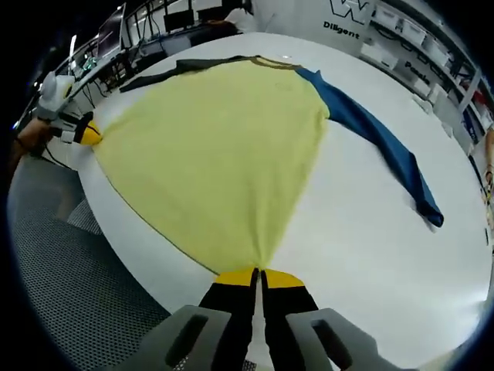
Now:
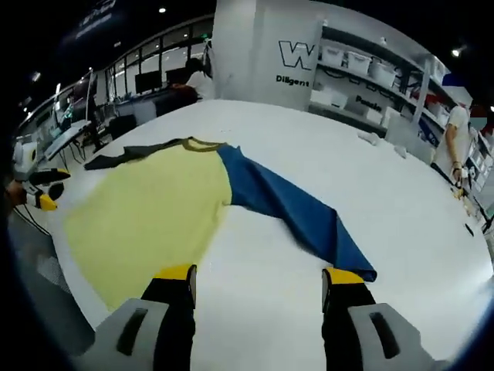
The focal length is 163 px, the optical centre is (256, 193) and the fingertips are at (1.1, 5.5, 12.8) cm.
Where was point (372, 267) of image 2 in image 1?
[440, 211]
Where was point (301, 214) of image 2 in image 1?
[392, 145]
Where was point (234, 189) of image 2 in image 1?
[329, 106]
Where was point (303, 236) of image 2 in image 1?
[398, 165]
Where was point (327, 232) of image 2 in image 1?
[410, 170]
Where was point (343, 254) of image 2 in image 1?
[425, 191]
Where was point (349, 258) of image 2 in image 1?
[428, 196]
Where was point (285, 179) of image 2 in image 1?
[370, 112]
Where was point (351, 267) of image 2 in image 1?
[430, 205]
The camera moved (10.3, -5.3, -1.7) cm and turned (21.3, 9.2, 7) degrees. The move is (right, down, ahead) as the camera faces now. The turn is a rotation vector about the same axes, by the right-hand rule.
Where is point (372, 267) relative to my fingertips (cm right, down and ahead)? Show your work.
In image 1: (440, 211)
Lens distortion: too large to triangulate
Estimated depth ≈ 17.3 cm
Right of the camera ≈ 16.7 cm
Down from the camera ≈ 10.7 cm
Offset = (right, down, depth) - fingertips = (16.7, 10.7, 17.3) - (1.1, 5.5, 12.8) = (15.6, 5.2, 4.5) cm
Between the fingers? no
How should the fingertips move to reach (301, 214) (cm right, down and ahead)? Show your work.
In image 1: (392, 145)
Lens distortion: too large to triangulate
Estimated depth ≈ 24.9 cm
Right of the camera ≈ 7.1 cm
Down from the camera ≈ 3.3 cm
Offset = (right, down, depth) - fingertips = (7.1, 3.3, 24.9) - (1.1, 5.5, 12.8) = (6.0, -2.2, 12.1) cm
Between the fingers? no
